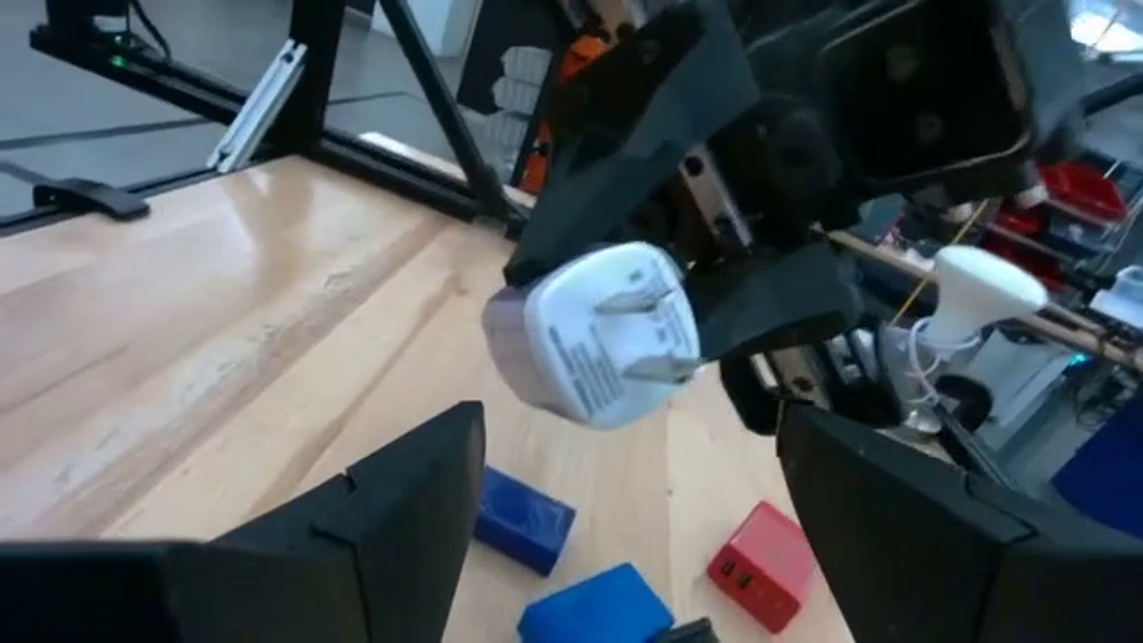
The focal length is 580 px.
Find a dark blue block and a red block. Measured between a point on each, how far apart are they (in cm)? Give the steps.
Dark blue block: at (525, 518), depth: about 26.9 cm
Red block: at (759, 570), depth: about 28.2 cm
Offset in the image plane: about 11.8 cm
Depth offset = 28.2 - 26.9 = 1.3 cm
Total distance = sqrt(offset in the image plane^2 + depth offset^2) = sqrt(11.8^2 + 1.3^2) = 11.9 cm
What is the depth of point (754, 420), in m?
0.206
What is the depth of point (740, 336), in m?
0.138
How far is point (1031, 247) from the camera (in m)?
3.232
